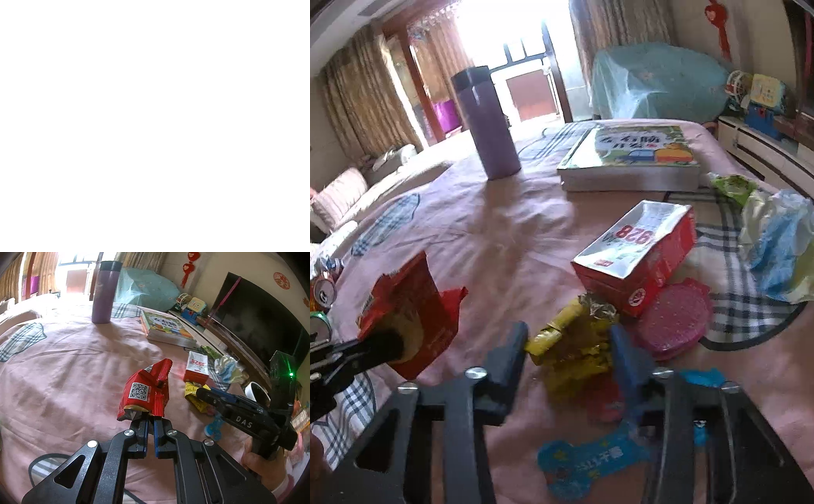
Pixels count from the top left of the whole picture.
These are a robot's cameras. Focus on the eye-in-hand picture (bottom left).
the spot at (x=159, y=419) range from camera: 9.4 cm
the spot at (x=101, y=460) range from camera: 6.1 cm
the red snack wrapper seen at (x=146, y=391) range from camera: 10.6 cm
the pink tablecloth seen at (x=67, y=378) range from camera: 15.8 cm
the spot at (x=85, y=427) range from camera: 12.3 cm
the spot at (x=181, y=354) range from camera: 30.5 cm
